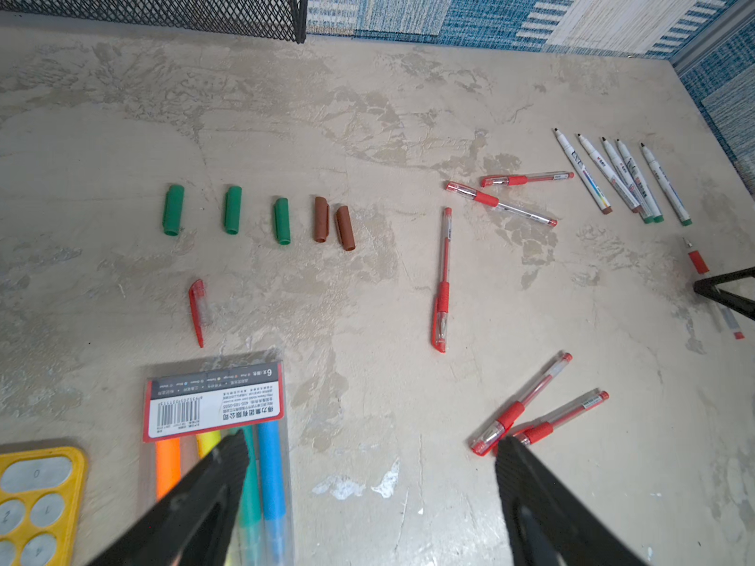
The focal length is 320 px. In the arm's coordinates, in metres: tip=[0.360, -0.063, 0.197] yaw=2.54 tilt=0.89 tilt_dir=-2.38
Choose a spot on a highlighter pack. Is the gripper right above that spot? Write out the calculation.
Highlighter pack: at (215, 406)
Spot straight below the gripper: (318, 430)
Offset right in the image ≈ -0.075 m
Offset up in the image ≈ 0.016 m
Image right, in the arm's axes = (cos(yaw), sin(yaw)) = (cos(2.54), sin(2.54)) = (-0.824, 0.566)
Image up, in the arm's axes = (-sin(yaw), cos(yaw)) = (-0.566, -0.824)
Move = offset right × image right + offset up × image up = -0.075 × (-0.824, 0.566) + 0.016 × (-0.566, -0.824) = (0.053, -0.056) m
Target = tip + move = (0.360, -0.063) + (0.053, -0.056) = (0.413, -0.119) m
Length of the move = √(0.053² + (-0.056)²) = 0.077 m
Lined up (within 0.02 m)? 0.077 ≥ 0.02, so no
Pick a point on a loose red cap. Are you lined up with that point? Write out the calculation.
Loose red cap: at (196, 312)
Spot straight below the gripper: (318, 430)
Offset right in the image ≈ -0.103 m
Offset up in the image ≈ 0.082 m
Image right, in the arm's axes = (cos(yaw), sin(yaw)) = (cos(2.54), sin(2.54)) = (-0.824, 0.566)
Image up, in the arm's axes = (-sin(yaw), cos(yaw)) = (-0.566, -0.824)
Move = offset right × image right + offset up × image up = -0.103 × (-0.824, 0.566) + 0.082 × (-0.566, -0.824) = (0.038, -0.126) m
Target = tip + move = (0.360, -0.063) + (0.038, -0.126) = (0.398, -0.189) m
Length of the move = √(0.038² + (-0.126)²) = 0.132 m
Lined up (within 0.02 m)? 0.132 ≥ 0.02, so no
